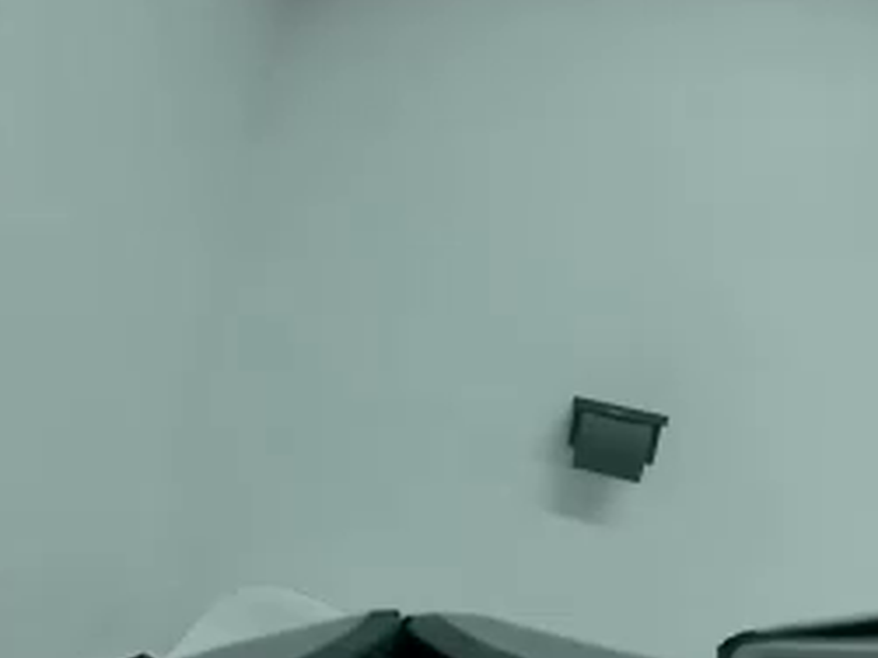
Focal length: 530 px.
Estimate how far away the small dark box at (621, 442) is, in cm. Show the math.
True size ≈ 16.5 cm
Endpoints: (569, 431), (655, 449)
Size in pixels = √((655 − 569)² + (449 − 431)²) = 88 px
Distance from the camera = focal length × true size ÷ size in pixels = 530 × 16.5 ÷ 88 = 99.4 cm
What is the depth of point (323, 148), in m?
1.426
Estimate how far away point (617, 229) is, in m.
1.088
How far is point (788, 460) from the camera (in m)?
0.897
